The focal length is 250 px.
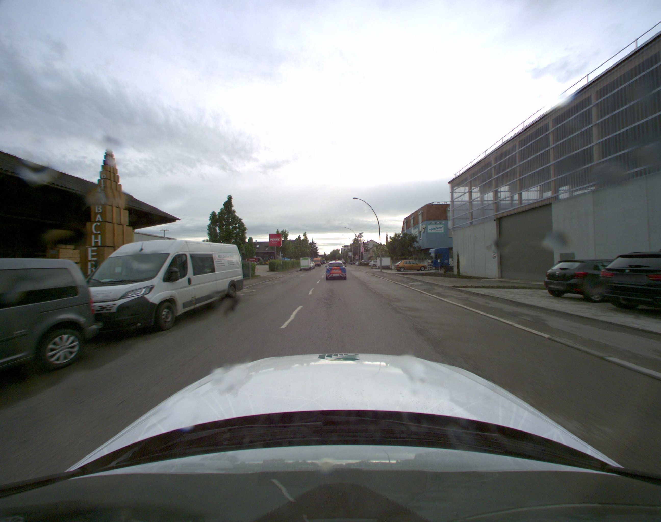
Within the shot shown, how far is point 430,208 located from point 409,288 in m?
34.6

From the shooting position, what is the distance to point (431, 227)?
43.4 metres

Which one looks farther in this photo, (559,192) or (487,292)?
(559,192)

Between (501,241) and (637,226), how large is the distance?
11293 mm

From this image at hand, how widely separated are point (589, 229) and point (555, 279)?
10.6 metres

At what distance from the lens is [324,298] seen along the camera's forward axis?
10180mm

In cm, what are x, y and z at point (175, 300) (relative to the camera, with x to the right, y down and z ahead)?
(-431, 110, 669)

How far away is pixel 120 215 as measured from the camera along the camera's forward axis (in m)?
10.6

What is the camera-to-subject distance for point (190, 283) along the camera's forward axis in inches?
290

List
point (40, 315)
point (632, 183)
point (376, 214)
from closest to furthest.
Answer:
point (40, 315) → point (632, 183) → point (376, 214)

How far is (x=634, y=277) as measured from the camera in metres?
6.54

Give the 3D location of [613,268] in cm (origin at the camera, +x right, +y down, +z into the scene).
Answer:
(790, 23, 702)

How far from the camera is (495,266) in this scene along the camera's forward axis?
2519cm

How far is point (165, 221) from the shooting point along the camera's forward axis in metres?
20.2

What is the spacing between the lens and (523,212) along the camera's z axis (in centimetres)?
2172

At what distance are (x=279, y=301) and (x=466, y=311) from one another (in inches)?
261

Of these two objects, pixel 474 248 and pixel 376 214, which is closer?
pixel 474 248

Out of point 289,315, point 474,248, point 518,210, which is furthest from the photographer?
point 474,248

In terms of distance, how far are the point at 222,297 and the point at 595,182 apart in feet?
72.8

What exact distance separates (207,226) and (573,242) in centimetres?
3172

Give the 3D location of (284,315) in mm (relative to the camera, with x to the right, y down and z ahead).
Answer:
(-1458, 1616, 7180)

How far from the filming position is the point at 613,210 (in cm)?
1449

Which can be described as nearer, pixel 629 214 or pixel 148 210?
pixel 629 214
